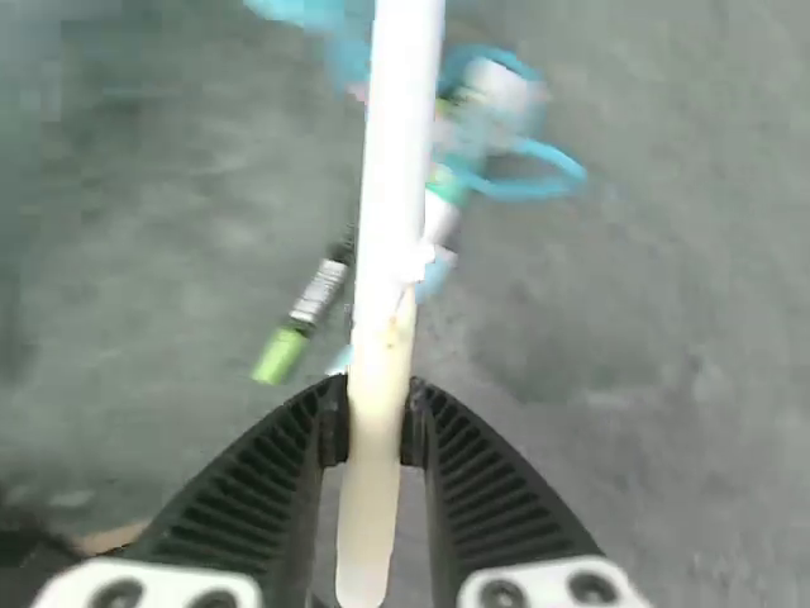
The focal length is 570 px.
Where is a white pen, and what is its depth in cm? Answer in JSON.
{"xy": [394, 191], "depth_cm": 11.7}
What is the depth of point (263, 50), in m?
0.24
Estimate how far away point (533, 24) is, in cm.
25.1
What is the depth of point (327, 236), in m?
0.24
